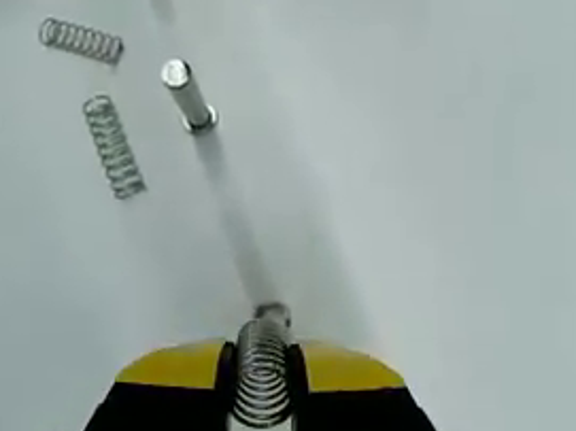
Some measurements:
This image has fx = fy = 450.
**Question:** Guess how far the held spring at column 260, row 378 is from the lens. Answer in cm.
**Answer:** 11.3 cm

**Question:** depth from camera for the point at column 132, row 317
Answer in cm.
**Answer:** 20.7 cm

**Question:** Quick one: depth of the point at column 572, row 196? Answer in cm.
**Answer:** 22.0 cm

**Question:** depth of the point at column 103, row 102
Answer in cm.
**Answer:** 21.8 cm

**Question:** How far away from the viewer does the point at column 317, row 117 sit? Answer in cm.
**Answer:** 22.1 cm

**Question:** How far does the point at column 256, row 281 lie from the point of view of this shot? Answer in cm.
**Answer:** 21.1 cm

